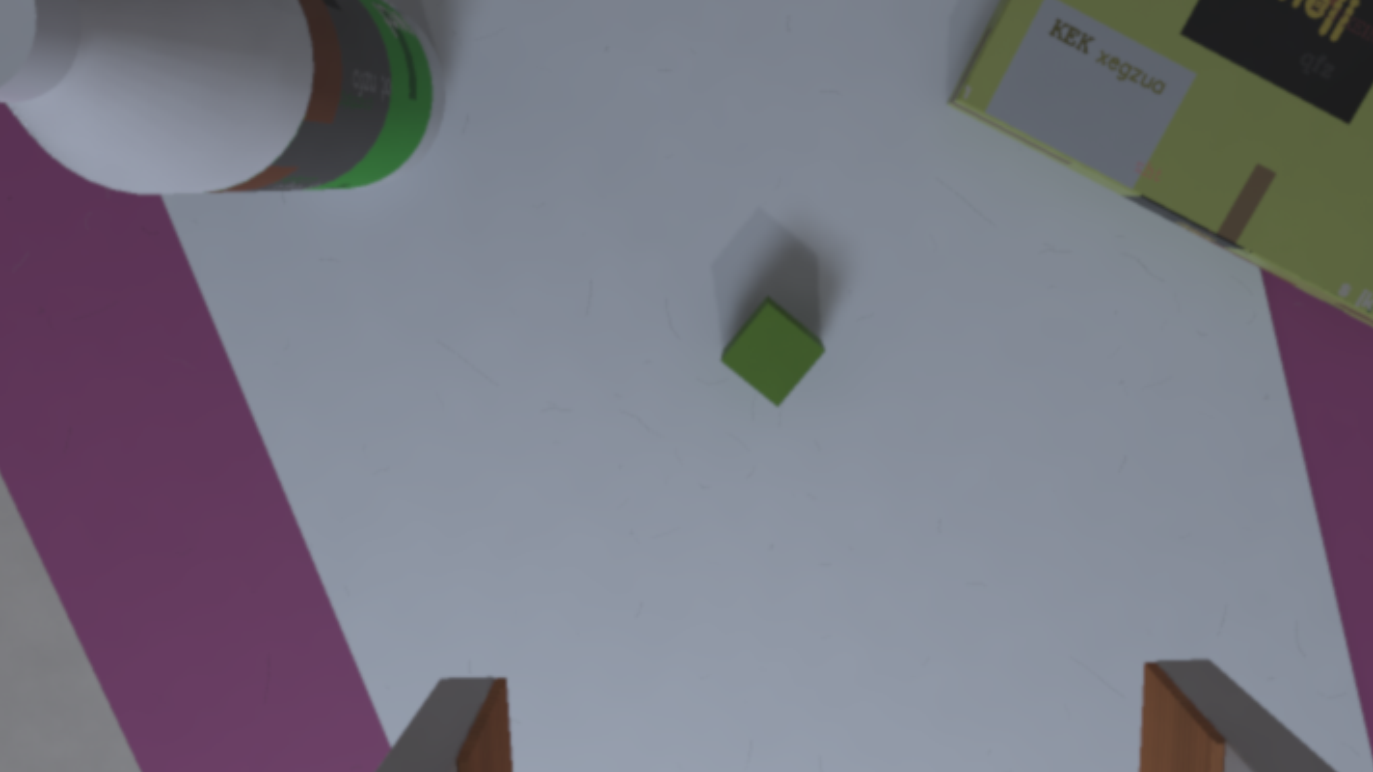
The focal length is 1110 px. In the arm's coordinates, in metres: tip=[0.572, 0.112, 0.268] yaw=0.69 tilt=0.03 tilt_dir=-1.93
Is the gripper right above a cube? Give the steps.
Cube: at (772, 352)
Spot straight below the gripper: (785, 390)
Error right in the picture ≈ -0.003 m
Error up in the picture ≈ 0.013 m
Picture right, in the arm's axes = (cos(yaw), sin(yaw)) = (cos(0.69), sin(0.69)) = (0.771, 0.637)
Picture up, in the arm's axes = (-sin(yaw), cos(yaw)) = (-0.637, 0.771)
Move = error right × picture right + error up × picture up = -0.003 × (0.771, 0.637) + 0.013 × (-0.637, 0.771) = (-0.011, 0.008) m
Target = tip + move = (0.572, 0.112) + (-0.011, 0.008) = (0.561, 0.120) m
Distance to move = √((-0.011)² + 0.008²) = 0.014 m
Lined up (within 0.02 m)? 0.014 < 0.02, so yes
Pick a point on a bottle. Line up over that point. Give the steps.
Bottle: at (184, 64)
Spot straight below the gripper: (785, 390)
Error right in the picture ≈ -0.124 m
Error up in the picture ≈ 0.096 m
Picture right, in the arm's axes = (cos(yaw), sin(yaw)) = (cos(0.69), sin(0.69)) = (0.771, 0.637)
Picture up, in the arm's axes = (-sin(yaw), cos(yaw)) = (-0.637, 0.771)
Move = error right × picture right + error up × picture up = -0.124 × (0.771, 0.637) + 0.096 × (-0.637, 0.771) = (-0.157, -0.005) m
Target = tip + move = (0.572, 0.112) + (-0.157, -0.005) = (0.415, 0.107) m
Distance to move = √((-0.157)² + (-0.005)²) = 0.157 m
Lined up to begin with (within 0.02 m)? 0.157 ≥ 0.02, so no
